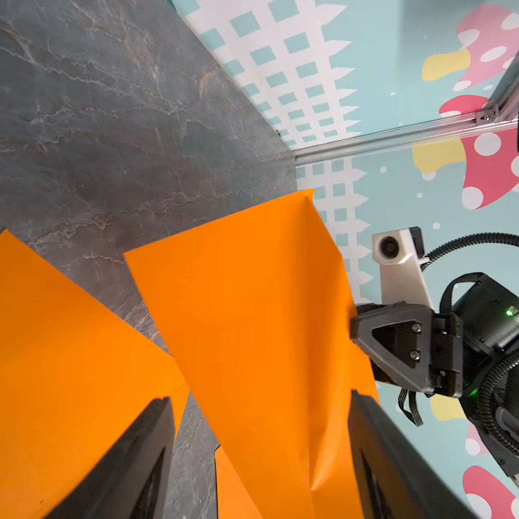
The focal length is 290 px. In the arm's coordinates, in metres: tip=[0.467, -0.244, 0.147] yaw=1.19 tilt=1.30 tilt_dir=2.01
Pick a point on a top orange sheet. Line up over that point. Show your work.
Top orange sheet: pixel (3, 397)
Spot straight below the gripper: (12, 395)
Error right in the image ≈ -0.004 m
Error up in the image ≈ -0.001 m
Image right, in the arm's axes = (cos(yaw), sin(yaw)) = (cos(1.19), sin(1.19)) = (0.372, 0.928)
Image up, in the arm's axes = (-sin(yaw), cos(yaw)) = (-0.928, 0.372)
Move = error right × image right + error up × image up = -0.004 × (0.372, 0.928) + (-0.001) × (-0.928, 0.372) = (-0.001, -0.004) m
New position = tip + move = (0.467, -0.244) + (-0.001, -0.004) = (0.466, -0.248) m
Length of the move = √((-0.001)² + (-0.004)²) = 0.004 m
Lined up before moving (within 0.02 m)? 0.004 < 0.02, so yes
